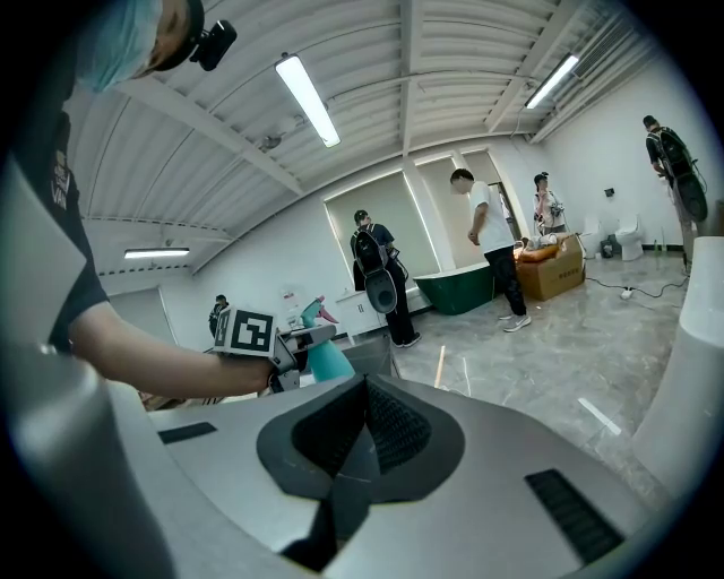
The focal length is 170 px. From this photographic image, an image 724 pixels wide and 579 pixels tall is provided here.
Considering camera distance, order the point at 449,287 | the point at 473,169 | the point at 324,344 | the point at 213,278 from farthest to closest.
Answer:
1. the point at 213,278
2. the point at 473,169
3. the point at 449,287
4. the point at 324,344

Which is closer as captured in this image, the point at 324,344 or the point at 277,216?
the point at 324,344

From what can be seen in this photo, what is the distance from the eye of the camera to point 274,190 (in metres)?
2.536

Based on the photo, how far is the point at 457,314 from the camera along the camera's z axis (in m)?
2.257

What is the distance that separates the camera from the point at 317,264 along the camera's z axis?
308.0 centimetres

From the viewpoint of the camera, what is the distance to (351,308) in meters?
2.615

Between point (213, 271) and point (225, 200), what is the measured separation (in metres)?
2.143

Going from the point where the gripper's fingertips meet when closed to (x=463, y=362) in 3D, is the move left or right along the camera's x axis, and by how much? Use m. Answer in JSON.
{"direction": "right", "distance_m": 0.875}

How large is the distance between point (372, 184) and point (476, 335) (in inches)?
116.08

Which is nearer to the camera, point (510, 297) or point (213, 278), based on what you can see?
point (510, 297)

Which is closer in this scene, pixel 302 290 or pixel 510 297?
pixel 510 297

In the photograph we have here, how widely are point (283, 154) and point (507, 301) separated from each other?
3.683 metres

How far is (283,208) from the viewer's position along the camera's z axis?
2872mm

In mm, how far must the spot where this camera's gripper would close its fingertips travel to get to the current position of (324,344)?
231

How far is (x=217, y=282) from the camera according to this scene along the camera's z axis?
11.077ft

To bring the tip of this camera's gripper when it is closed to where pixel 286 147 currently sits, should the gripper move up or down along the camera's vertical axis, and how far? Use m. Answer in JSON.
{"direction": "up", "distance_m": 1.963}

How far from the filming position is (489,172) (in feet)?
8.288

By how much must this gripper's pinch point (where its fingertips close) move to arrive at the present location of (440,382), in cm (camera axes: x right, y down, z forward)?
(61.7, 69.5, 108.9)

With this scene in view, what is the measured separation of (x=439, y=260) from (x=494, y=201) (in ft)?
5.311

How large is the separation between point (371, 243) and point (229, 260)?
11.522 feet

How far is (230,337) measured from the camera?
18.1 cm

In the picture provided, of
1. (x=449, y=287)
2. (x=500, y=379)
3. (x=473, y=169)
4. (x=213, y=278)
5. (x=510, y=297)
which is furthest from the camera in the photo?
(x=213, y=278)

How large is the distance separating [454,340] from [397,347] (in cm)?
69.0

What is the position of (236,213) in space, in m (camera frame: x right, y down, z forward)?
(-2.378, -1.425, 2.615)

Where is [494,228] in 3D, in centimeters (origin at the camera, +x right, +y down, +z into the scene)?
(120.5, -55.4, 129.9)

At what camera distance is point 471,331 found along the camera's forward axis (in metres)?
1.694

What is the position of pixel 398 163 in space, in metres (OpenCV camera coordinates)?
(0.636, -2.298, 2.677)
